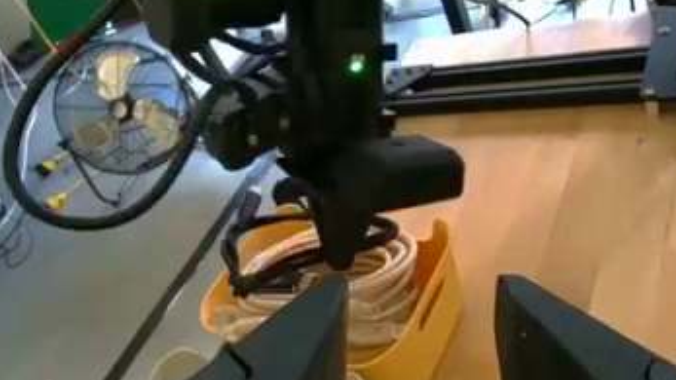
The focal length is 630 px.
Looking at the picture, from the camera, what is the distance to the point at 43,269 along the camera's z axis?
262.4 centimetres

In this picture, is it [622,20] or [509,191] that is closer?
[509,191]

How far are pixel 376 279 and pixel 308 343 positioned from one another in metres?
0.391

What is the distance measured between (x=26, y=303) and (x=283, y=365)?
272.8 centimetres

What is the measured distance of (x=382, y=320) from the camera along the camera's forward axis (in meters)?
0.463

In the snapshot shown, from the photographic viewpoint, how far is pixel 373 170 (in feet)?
1.060

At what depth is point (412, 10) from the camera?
297.6 cm

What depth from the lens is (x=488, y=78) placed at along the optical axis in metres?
0.755

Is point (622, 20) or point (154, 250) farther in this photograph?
point (154, 250)

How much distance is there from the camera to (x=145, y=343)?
2.000 metres

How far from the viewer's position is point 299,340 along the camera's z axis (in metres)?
0.078

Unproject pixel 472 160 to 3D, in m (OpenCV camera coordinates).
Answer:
(0.144, -0.031, 0.671)

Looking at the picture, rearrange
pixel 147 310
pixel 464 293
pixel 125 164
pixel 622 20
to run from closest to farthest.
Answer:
pixel 464 293, pixel 622 20, pixel 147 310, pixel 125 164

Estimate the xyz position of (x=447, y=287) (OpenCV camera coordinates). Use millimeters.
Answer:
(87, 77, 496)

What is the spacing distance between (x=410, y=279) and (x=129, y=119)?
2422 mm

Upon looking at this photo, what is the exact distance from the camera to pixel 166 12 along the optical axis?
0.302 m

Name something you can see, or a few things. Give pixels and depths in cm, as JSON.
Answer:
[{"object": "yellow bin", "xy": [419, 320], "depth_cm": 45.7}]

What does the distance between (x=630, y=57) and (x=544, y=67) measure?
92 mm
